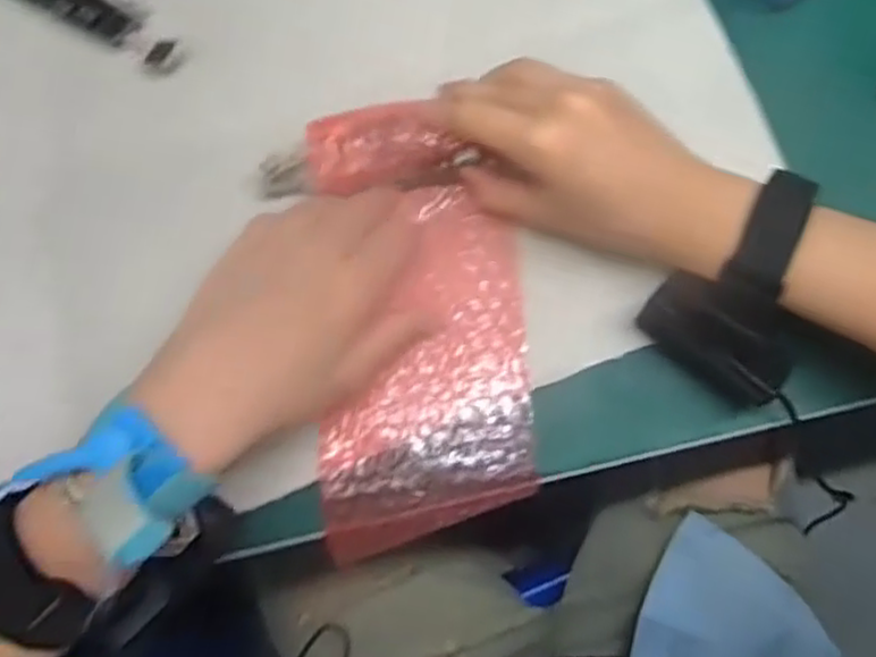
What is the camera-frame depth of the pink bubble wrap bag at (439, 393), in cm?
37.6
